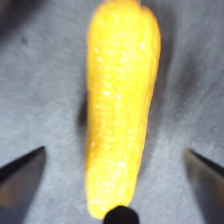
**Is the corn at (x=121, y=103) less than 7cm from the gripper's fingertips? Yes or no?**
Yes

